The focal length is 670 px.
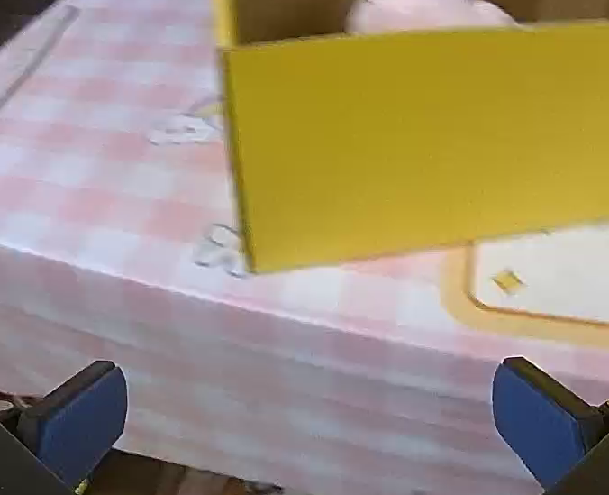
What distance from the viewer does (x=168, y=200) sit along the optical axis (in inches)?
13.79

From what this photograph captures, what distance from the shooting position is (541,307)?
29.2cm

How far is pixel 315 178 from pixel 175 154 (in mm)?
131

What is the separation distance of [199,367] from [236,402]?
0.094ft

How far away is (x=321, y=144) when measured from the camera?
26.2 cm

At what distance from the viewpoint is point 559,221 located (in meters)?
0.319

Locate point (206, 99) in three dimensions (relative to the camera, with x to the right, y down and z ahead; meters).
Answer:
(-0.062, -0.093, 0.415)

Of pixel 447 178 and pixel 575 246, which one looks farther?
pixel 575 246

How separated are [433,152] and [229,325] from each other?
4.78 inches

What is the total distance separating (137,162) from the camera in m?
0.372

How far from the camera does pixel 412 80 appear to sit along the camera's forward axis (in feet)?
0.807

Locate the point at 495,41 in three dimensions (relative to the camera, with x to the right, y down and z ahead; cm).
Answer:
(7.2, -7.7, 23.7)

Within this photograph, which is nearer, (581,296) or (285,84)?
(285,84)

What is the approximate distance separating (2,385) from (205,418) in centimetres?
17.9

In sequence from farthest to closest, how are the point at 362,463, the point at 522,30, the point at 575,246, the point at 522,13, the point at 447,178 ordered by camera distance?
the point at 522,13 → the point at 362,463 → the point at 575,246 → the point at 447,178 → the point at 522,30

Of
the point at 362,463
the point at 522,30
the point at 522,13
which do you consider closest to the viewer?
the point at 522,30

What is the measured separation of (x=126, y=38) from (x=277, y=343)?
0.290 m

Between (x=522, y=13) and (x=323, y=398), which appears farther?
(x=522, y=13)

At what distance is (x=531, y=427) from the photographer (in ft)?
0.396

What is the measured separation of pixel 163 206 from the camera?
34.7 cm

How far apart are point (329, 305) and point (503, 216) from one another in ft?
0.304

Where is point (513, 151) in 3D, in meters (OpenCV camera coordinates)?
(0.090, -0.041, 0.279)

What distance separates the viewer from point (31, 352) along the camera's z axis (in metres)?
0.391
